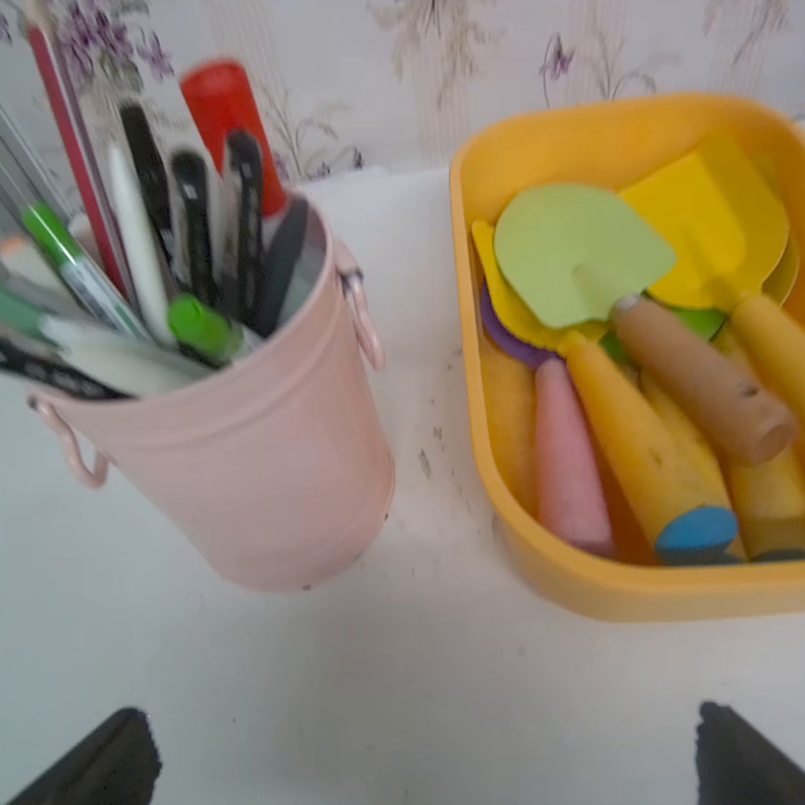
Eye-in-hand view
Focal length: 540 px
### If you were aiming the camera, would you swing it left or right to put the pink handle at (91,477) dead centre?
Left.

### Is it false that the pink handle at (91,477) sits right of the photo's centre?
Yes.

